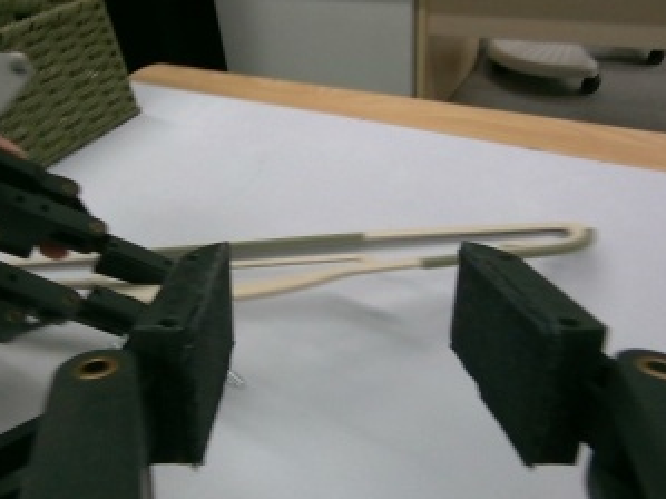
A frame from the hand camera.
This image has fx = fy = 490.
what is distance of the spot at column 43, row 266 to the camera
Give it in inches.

12.9 inches from the camera.

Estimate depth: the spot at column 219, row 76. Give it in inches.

It's 24.7 inches away.

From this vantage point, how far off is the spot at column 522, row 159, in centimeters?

The spot at column 522, row 159 sits about 38.0 centimeters away.

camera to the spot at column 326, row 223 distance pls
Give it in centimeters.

34.3 centimeters from the camera.

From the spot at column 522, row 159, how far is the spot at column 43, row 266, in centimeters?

Estimated: 36.2 centimeters.

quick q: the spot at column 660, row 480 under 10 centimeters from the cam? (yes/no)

yes

